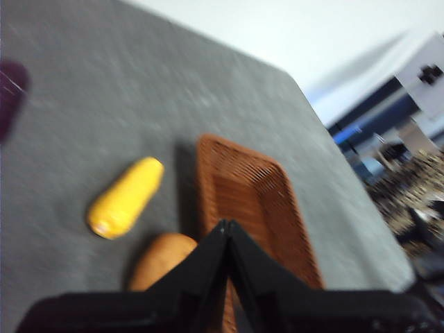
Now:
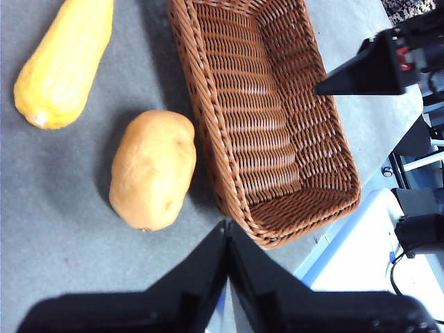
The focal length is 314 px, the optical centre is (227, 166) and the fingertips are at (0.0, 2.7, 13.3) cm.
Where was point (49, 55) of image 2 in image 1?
[116, 192]
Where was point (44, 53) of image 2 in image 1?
[113, 190]
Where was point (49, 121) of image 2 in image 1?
[106, 230]
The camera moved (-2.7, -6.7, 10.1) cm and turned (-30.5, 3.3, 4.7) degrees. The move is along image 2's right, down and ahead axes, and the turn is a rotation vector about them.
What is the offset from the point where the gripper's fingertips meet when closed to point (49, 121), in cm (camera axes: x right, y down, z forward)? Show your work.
Match in image 1: (106, 230)
Lens distortion: small
With the camera's turn undone = (106, 230) rotated by (30.5, -3.3, -4.7) degrees = (79, 69)
Parallax in y = 69 - 121 = -52 px
Pixels from centre = 69 - 166 = -97 px
Depth = (focal length * move down - pixels from centre * move ahead) / parallax = (314 * (-6.7) - (-97) * 10.1) / (-52) = (-2103.8 - (-979.7)) / (-52) = -1124.1 / (-52) = 21.6 cm
Right of the camera ≈ -12.1 cm
Down from the camera ≈ -3.1 cm
Offset = (right, down, depth) - fingertips = (-12.1, -3.1, 21.6) - (0.0, 2.7, 13.3) = (-12.1, -5.8, 8.3) cm
Between the fingers? no
